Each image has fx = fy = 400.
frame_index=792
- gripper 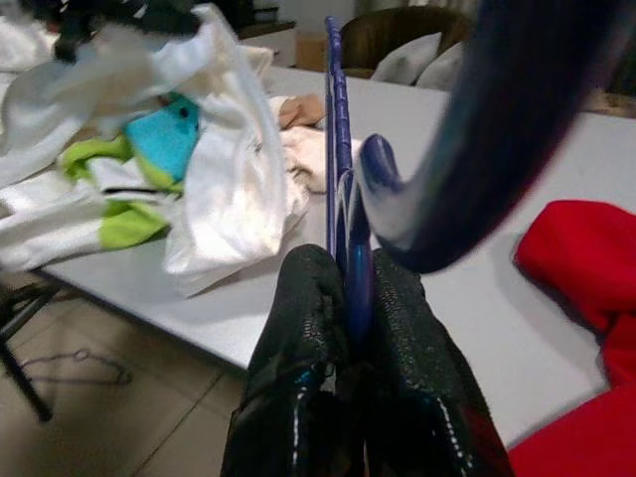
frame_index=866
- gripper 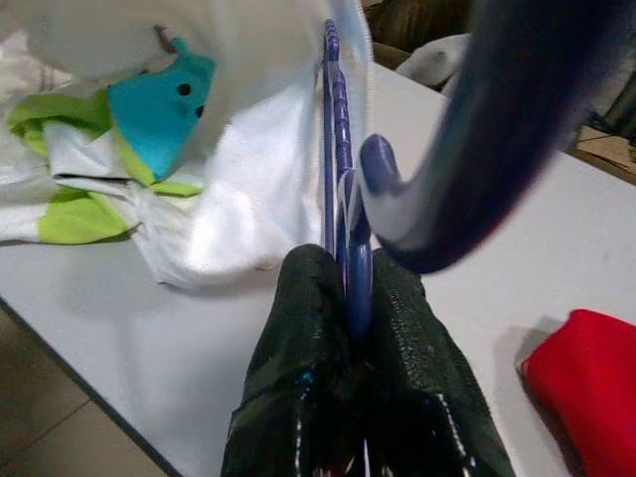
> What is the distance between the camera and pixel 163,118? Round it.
Maybe 26 centimetres.
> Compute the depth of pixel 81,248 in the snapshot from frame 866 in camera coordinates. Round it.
Pixel 81,248 in the snapshot from frame 866 sits about 26 centimetres away.
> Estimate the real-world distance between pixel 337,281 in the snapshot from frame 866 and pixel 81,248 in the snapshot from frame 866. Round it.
I'd say 25 centimetres.
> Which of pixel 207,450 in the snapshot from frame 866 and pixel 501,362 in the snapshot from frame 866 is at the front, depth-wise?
That's pixel 207,450 in the snapshot from frame 866.
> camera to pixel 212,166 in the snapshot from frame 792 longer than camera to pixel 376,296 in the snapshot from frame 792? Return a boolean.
True
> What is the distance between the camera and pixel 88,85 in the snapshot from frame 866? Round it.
Somewhere near 27 centimetres.
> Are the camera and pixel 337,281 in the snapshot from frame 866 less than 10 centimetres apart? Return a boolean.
True
